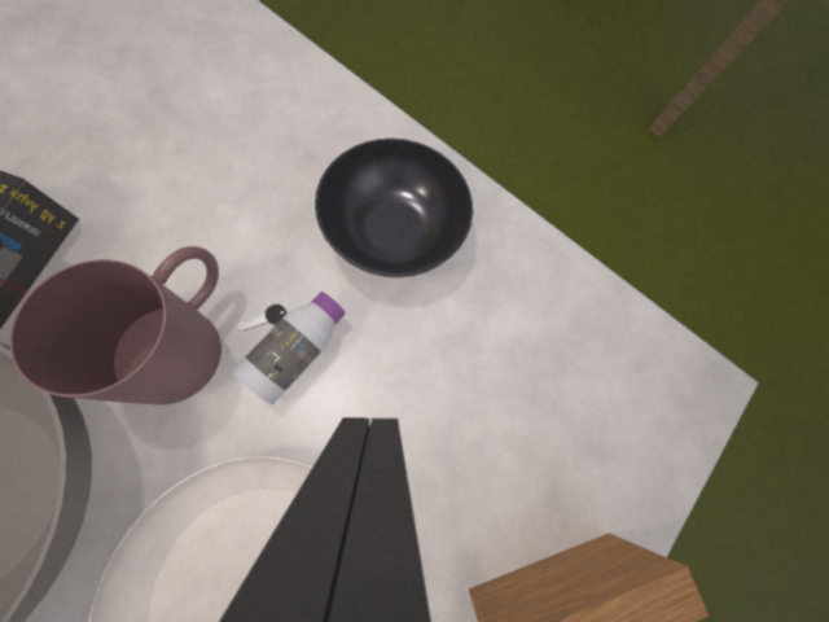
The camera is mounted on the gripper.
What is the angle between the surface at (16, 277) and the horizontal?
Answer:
90°
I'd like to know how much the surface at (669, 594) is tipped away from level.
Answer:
0°
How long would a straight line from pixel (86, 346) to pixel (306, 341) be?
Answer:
6.7 in
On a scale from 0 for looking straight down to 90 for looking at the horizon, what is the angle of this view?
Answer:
18°
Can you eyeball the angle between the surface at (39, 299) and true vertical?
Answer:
0°
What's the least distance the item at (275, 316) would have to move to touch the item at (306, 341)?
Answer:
0.5 in
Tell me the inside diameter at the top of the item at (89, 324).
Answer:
3.5 in
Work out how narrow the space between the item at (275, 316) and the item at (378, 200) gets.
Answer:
2.9 in
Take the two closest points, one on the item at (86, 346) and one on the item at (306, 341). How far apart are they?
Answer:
0.9 in
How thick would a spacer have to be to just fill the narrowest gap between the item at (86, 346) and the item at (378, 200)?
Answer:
3.5 in
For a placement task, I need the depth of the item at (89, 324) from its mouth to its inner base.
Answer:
3.7 in
